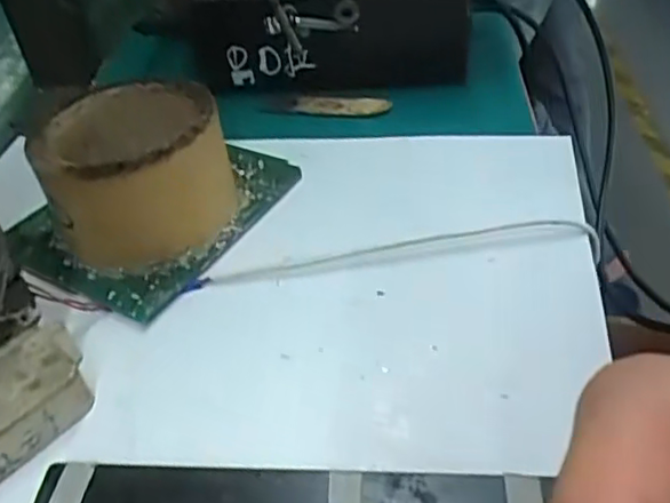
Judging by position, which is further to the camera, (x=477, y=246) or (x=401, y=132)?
(x=401, y=132)

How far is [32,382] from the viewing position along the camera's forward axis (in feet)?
0.963

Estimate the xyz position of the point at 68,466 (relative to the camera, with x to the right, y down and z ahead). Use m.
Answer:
(-0.103, 0.083, 0.276)

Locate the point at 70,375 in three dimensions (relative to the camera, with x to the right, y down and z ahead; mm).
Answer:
(-109, 51, 295)

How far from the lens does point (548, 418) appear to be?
0.922 feet

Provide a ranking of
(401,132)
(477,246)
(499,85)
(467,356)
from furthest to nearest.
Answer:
(499,85) > (401,132) > (477,246) > (467,356)

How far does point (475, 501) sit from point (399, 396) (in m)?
0.059

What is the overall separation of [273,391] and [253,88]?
25.1 cm

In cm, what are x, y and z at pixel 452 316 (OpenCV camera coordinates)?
(5.4, 3.0, 32.8)

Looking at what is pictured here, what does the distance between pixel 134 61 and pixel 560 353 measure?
1.169ft

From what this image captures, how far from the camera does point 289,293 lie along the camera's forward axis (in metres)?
0.351

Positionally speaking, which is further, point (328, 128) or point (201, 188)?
point (328, 128)

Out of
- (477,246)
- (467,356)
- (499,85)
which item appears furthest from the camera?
(499,85)

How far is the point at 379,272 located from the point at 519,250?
2.80 inches

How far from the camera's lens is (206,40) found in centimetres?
47.7

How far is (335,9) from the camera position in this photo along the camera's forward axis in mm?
441

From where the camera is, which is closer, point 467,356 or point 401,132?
point 467,356

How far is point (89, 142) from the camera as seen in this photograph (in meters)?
0.394

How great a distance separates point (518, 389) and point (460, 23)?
0.928ft

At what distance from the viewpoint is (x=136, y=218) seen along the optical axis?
0.344m

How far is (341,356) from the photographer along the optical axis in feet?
1.043

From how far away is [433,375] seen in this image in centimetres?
30.4

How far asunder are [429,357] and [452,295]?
0.038m
